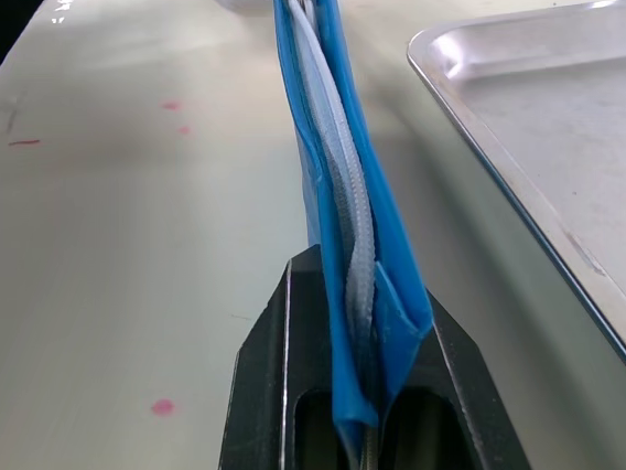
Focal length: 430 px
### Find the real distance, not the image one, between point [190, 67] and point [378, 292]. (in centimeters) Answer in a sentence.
The vector from point [190, 67] to point [378, 292] has a length of 26.8 cm.

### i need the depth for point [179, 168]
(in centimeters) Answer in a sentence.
Point [179, 168] sits 21.0 cm from the camera.

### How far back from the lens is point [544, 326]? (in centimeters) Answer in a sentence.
Along the camera's viewing axis, point [544, 326] is 14.2 cm out.

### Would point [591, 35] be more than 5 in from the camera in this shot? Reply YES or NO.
YES

